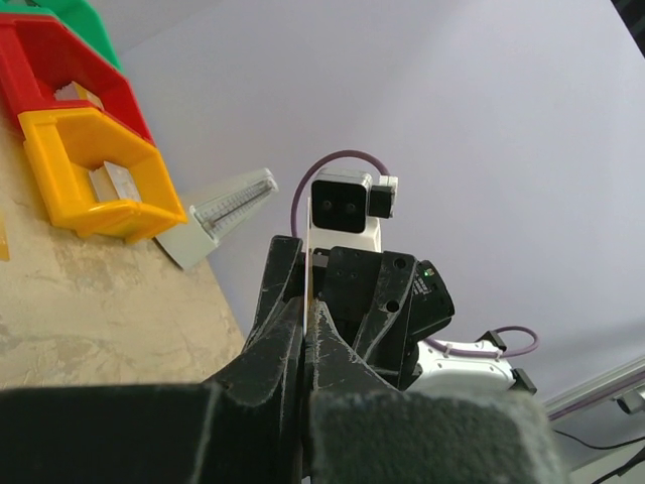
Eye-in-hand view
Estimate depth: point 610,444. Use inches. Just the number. 29.2
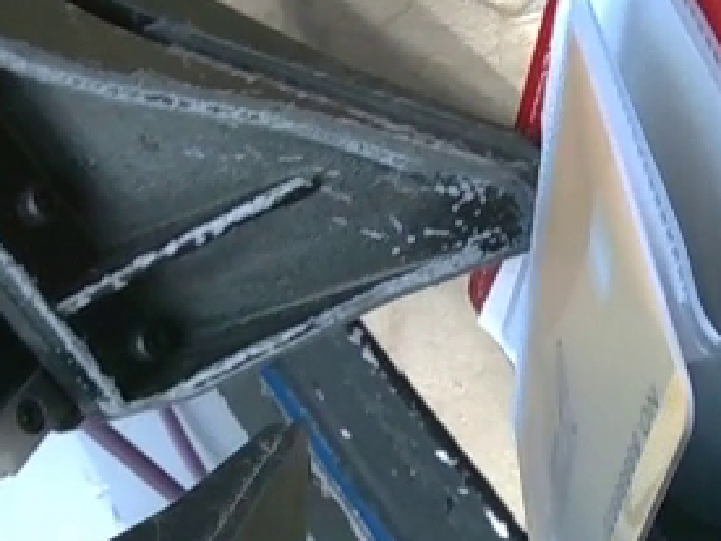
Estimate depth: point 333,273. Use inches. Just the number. 6.6
